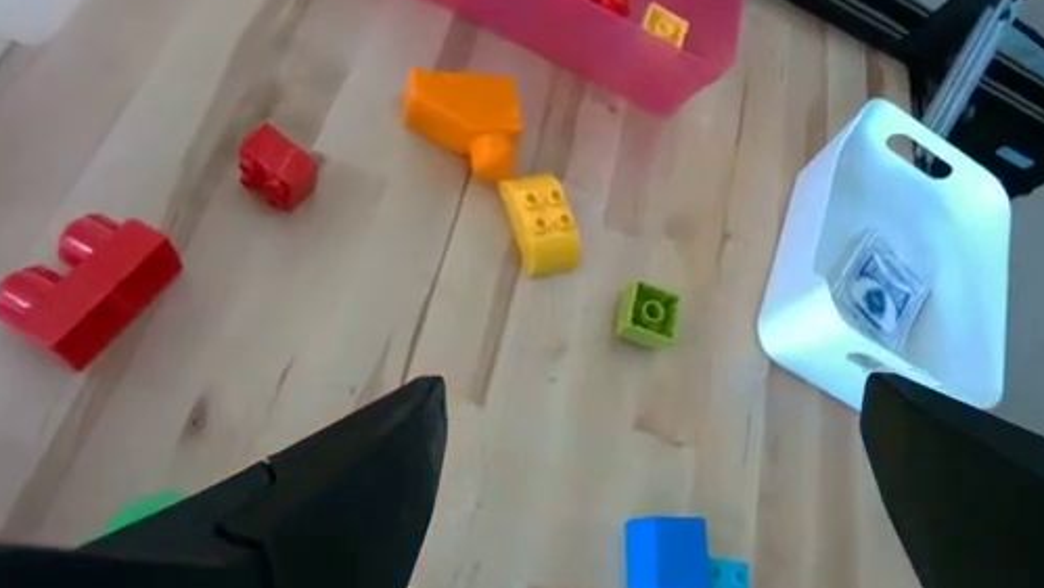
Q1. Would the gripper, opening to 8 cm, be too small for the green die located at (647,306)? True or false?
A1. false

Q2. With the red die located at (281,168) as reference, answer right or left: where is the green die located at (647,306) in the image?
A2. right

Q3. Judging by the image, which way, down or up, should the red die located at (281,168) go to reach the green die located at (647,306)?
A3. down

